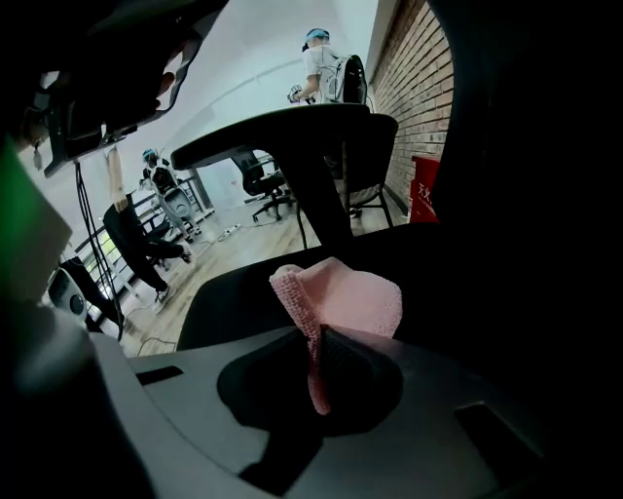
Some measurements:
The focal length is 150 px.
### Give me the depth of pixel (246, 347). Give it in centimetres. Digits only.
6.3

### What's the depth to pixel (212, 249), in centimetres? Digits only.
149.3

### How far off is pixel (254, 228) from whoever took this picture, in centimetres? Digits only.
167.2

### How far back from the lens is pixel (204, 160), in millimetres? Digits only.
124

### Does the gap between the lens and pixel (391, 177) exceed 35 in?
yes

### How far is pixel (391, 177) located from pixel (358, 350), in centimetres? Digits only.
190.1

